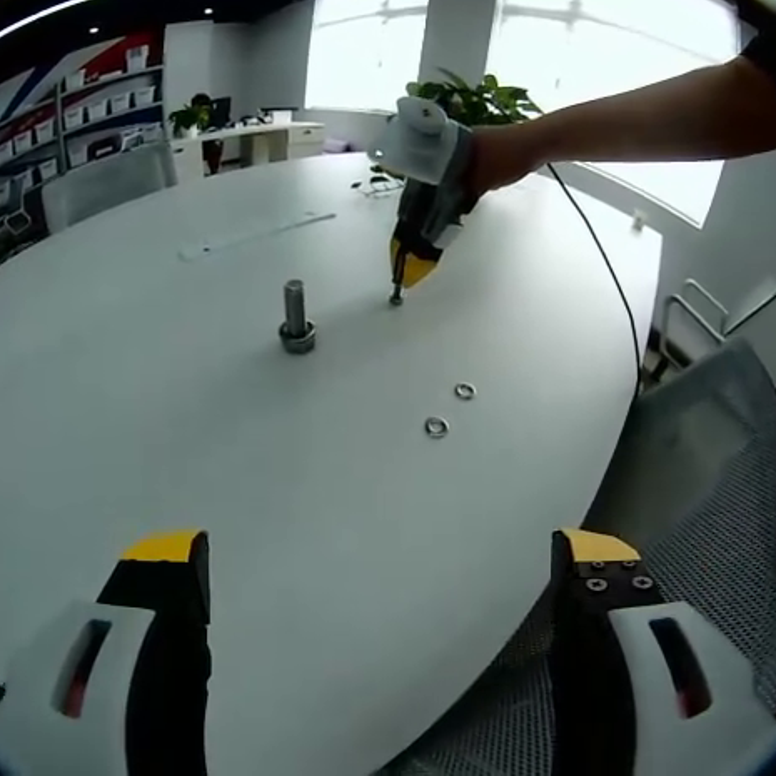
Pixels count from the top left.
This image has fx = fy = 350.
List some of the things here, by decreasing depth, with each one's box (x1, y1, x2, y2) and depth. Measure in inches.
1. white desk: [170, 122, 324, 184], 108.4 in
2. green potted plant: [169, 103, 209, 139], 85.4 in
3. metal ring: [424, 417, 449, 439], 10.9 in

